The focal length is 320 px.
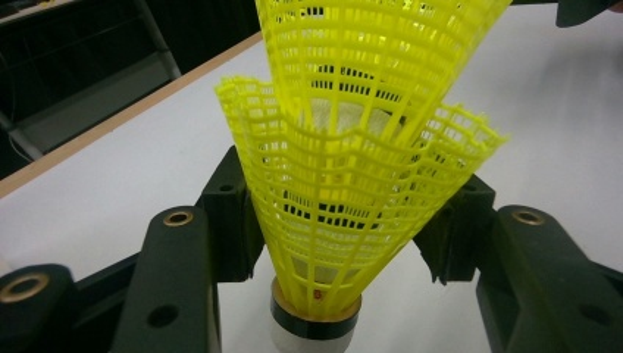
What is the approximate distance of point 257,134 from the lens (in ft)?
0.202

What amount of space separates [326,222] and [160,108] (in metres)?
0.389

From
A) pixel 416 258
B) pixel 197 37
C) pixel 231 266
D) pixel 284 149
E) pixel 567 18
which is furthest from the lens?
pixel 197 37

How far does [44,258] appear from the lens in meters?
0.226

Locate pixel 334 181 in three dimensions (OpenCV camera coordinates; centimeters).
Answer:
(0.5, 0.1, 6.3)

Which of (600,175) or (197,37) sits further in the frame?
(197,37)

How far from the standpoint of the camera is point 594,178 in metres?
0.188

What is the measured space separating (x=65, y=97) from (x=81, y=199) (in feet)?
4.987

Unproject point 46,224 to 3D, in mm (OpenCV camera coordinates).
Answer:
(-215, 39, 257)

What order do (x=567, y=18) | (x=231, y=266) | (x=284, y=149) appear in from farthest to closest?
(x=567, y=18) > (x=231, y=266) > (x=284, y=149)

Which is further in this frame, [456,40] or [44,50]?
[44,50]

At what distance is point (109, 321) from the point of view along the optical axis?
2.56 inches

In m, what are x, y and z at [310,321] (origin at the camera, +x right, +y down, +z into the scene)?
(0.000, 0.039, 0.085)

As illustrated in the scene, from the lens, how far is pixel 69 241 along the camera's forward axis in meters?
0.234

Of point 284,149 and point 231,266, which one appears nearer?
point 284,149

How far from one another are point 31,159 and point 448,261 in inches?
68.53

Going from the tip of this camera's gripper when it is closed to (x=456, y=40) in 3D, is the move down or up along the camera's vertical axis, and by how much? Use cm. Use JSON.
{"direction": "up", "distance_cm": 3.3}

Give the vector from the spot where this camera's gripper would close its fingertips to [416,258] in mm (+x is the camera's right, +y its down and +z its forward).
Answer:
(46, 37, 58)

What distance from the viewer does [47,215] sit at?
26.6cm

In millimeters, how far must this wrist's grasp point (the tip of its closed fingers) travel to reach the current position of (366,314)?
74

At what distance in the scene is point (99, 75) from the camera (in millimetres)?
1503

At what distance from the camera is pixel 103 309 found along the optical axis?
6.4 centimetres

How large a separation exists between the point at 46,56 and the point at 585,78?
1.777 m

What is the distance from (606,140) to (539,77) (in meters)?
0.099

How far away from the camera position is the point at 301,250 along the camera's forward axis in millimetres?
74

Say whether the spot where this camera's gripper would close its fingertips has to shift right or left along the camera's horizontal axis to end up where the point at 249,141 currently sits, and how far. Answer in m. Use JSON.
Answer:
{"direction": "left", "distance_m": 0.023}

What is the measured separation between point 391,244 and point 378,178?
0.021 m
